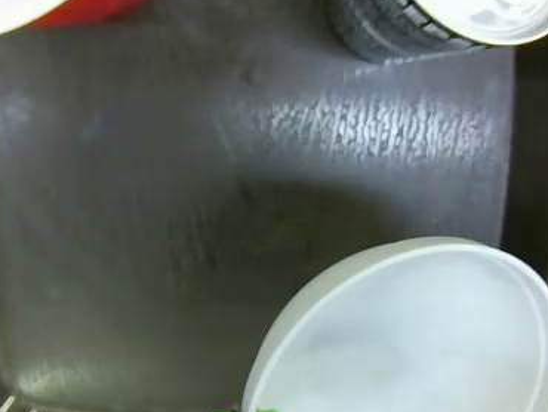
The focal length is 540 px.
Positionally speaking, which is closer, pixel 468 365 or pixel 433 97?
pixel 468 365

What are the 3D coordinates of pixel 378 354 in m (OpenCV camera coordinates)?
(0.037, 0.050, 0.178)

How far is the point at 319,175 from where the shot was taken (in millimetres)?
239

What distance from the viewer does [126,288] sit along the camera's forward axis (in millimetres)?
238

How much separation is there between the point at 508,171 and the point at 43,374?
25.4cm

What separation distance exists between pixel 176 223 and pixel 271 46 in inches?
3.44

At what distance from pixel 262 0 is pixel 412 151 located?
0.10 metres

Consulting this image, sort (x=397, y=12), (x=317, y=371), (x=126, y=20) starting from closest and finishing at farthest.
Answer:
(x=397, y=12) < (x=317, y=371) < (x=126, y=20)

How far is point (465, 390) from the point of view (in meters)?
0.18

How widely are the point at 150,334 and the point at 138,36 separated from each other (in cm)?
13.6

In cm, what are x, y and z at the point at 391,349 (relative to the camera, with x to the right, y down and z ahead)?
(4.1, 4.8, 17.8)

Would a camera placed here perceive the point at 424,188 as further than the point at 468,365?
Yes

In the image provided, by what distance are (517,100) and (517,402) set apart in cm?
13.9

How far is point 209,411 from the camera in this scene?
0.26m

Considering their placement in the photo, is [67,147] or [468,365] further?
[67,147]

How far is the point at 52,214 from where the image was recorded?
0.744ft

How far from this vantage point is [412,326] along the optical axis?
175mm

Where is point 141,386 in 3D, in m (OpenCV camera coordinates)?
(-0.064, 0.088, 0.248)

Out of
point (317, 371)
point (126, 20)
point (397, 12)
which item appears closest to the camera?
point (397, 12)

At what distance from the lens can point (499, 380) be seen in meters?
0.18

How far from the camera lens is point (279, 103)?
22.9cm

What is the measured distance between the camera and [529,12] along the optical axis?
0.407 feet

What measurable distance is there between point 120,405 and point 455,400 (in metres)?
0.16
